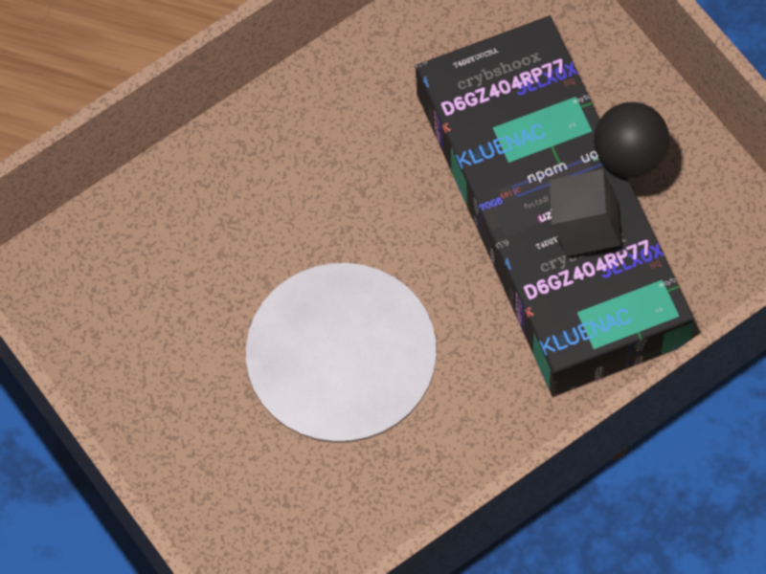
What distance is there between the coaster @ (341, 353) and the box @ (503, 171)?
About 0.13 m
Please verify whether the lens is less than 0.83 m from the coaster @ (341, 353). Return a boolean.
False
Taking 0.7 m as the threshold, is the point at (182, 73) beyond it from the camera? Return a boolean.
True
How far back from the lens is the block @ (584, 212)?
About 1.49 m
What depth does the camera see the ball @ (632, 140) at?
About 1.51 m
